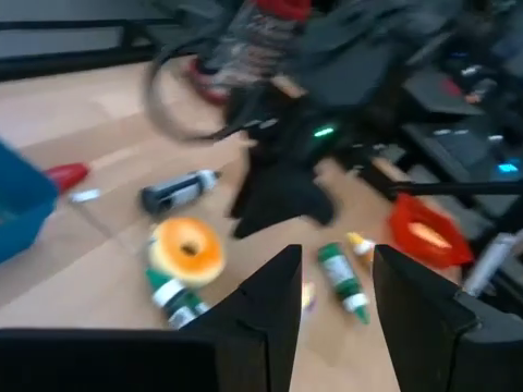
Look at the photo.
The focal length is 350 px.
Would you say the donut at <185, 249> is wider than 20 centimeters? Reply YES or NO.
NO.
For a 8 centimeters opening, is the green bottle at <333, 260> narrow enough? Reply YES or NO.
YES.
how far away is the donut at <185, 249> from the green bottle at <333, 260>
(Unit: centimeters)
Around 20 centimeters.
